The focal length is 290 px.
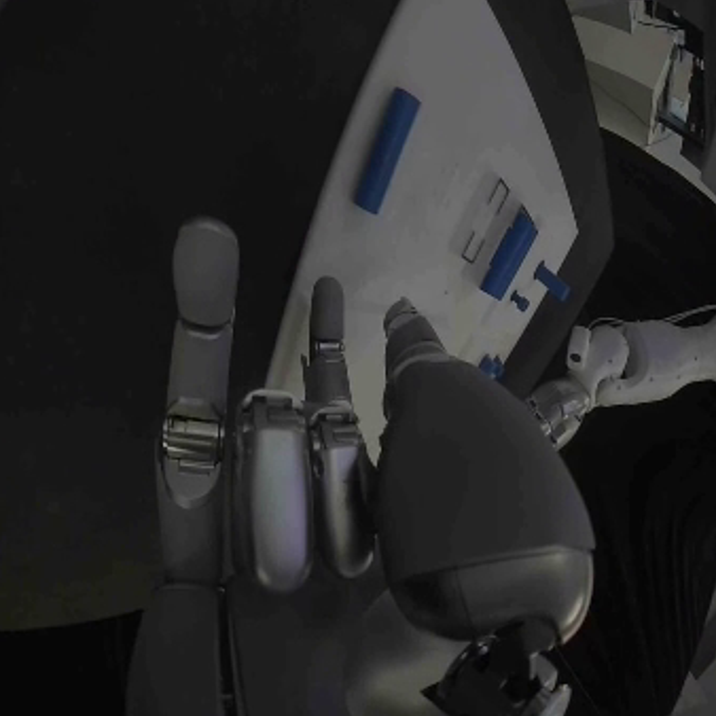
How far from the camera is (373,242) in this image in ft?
0.54

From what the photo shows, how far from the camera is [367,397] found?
8.94 inches

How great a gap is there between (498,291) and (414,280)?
8.2 cm

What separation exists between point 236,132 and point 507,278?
8.50 inches

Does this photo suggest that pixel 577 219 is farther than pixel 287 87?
Yes

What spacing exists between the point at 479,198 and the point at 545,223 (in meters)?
0.14

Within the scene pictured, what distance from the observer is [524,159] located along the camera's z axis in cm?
19.4

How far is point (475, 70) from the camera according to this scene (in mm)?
131

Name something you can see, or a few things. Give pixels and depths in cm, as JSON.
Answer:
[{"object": "block", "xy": [513, 248], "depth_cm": 20.5}, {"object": "bar", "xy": [390, 151], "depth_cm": 12.2}]

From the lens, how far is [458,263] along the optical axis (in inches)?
8.70

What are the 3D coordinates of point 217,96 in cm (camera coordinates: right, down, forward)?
(-5.7, -8.3, 8.8)

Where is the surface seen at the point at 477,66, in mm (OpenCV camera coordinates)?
(70, -143, 130)

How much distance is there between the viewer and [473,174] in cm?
17.5

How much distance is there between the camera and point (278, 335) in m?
0.17

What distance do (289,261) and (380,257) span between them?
0.193ft

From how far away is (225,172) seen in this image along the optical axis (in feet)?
0.35

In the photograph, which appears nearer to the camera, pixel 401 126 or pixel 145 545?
pixel 401 126

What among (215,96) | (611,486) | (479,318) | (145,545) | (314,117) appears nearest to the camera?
(215,96)
